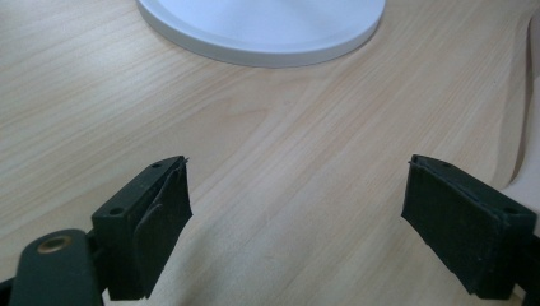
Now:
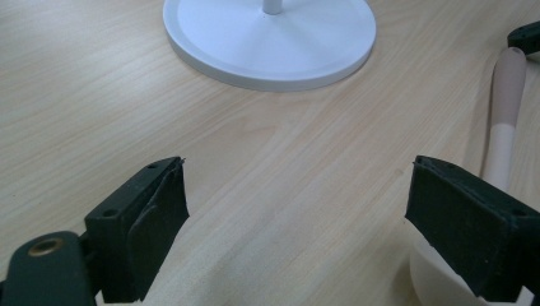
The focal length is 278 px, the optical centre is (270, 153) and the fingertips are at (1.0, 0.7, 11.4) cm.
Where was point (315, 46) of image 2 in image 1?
[314, 14]
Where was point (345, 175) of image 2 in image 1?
[355, 168]
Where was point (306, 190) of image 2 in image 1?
[307, 187]
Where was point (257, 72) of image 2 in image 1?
[246, 42]
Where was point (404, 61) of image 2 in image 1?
[418, 34]
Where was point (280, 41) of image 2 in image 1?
[273, 8]
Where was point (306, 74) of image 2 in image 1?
[304, 46]
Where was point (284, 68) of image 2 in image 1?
[278, 38]
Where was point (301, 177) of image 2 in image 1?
[300, 171]
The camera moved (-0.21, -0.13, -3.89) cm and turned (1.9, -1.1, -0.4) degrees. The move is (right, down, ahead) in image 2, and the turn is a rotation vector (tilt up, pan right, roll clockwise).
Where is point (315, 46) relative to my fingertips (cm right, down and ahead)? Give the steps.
Same point in image 1: (314, 14)
Lens distortion: small
Corrected for the turn = (314, 14) rotated by (-1.9, 1.1, 0.4) degrees = (320, 25)
Parallax in y = 25 - 46 = -21 px
Pixels from centre = 25 - 153 = -128 px
Depth = (focal length · move down - pixels from centre · move ahead) / parallax = (278 · (-0.13) - (-128) · (-3.89)) / (-21) = (-36.14 - 497.92) / (-21) = -534.06 / (-21) = 25.4 cm
Right of the camera = (x - centre x) · depth / focal length = (315 - 270) · 25.4 / 278 = 4.1 cm
Down from the camera = (y - centre y) · depth / focal length = (46 - 153) · 25.4 / 278 = -9.8 cm
Offset = (right, down, depth) - fingertips = (4.1, -9.8, 25.4) - (1.0, 0.7, 11.4) = (3.1, -10.5, 14.0) cm
Between the fingers? no
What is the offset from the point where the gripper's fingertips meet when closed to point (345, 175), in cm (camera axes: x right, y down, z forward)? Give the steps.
Same point in image 1: (355, 168)
Lens distortion: small
Corrected for the turn = (355, 168) rotated by (-1.9, 1.1, 0.4) degrees = (361, 178)
Parallax in x = 361 - 345 = 16 px
Pixels from centre = 361 - 270 = 91 px
Depth = (focal length · move right - pixels from centre · move ahead) / parallax = (278 · (-0.21) - 91 · (-3.89)) / 16 = (-58.38 - (-353.99)) / 16 = 295.61 / 16 = 18.5 cm
Right of the camera = (x - centre x) · depth / focal length = (345 - 270) · 18.5 / 278 = 5.0 cm
Down from the camera = (y - centre y) · depth / focal length = (175 - 153) · 18.5 / 278 = 1.5 cm
Offset = (right, down, depth) - fingertips = (5.0, 1.5, 18.5) - (1.0, 0.7, 11.4) = (4.0, 0.8, 7.1) cm
Between the fingers? no
